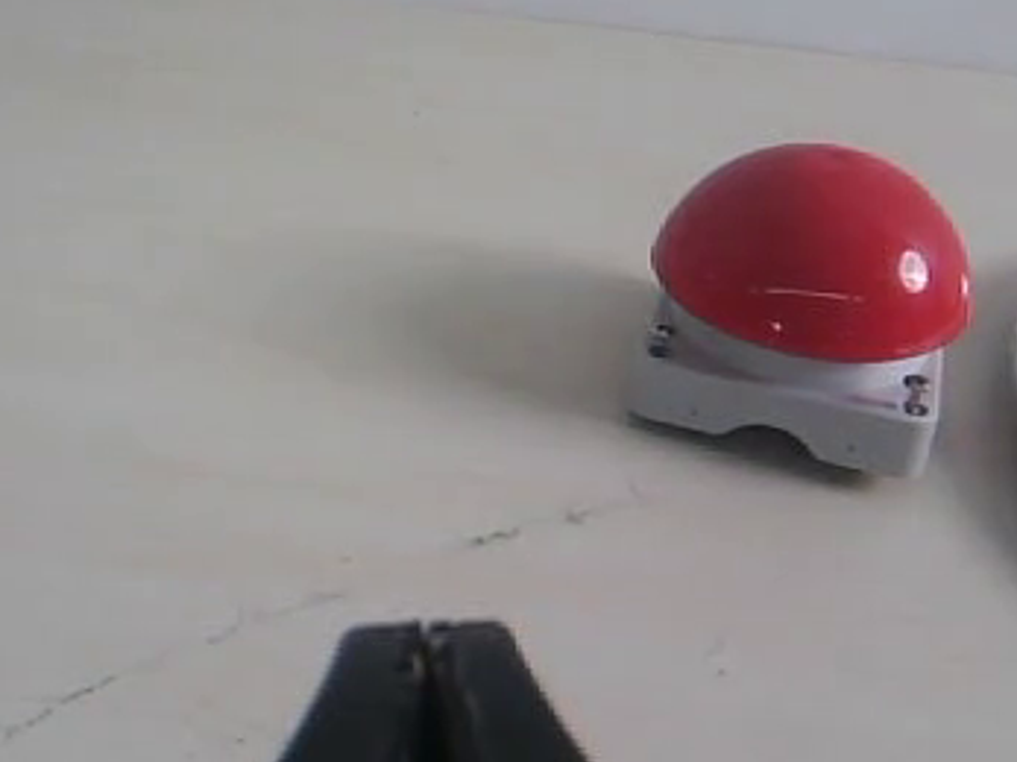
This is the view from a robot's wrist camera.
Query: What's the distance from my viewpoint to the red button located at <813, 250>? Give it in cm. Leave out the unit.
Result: 34.5
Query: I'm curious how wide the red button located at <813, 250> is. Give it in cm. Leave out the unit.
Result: 7.6
